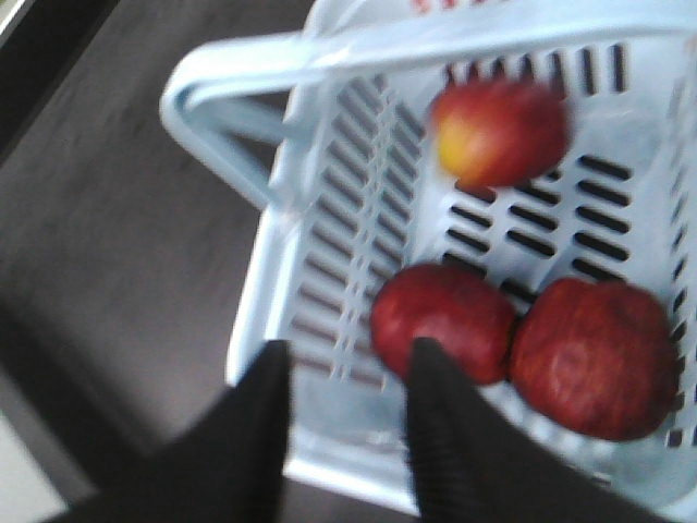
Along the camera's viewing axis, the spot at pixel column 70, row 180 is 639 millimeters out.
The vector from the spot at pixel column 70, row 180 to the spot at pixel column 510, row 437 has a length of 668 millimeters.
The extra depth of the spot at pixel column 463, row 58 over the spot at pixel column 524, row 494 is 102 millimeters.
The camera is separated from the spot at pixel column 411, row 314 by 285 millimeters.
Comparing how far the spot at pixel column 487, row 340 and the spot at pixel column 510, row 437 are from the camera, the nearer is the spot at pixel column 510, row 437.
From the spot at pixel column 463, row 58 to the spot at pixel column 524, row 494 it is 135 millimeters.
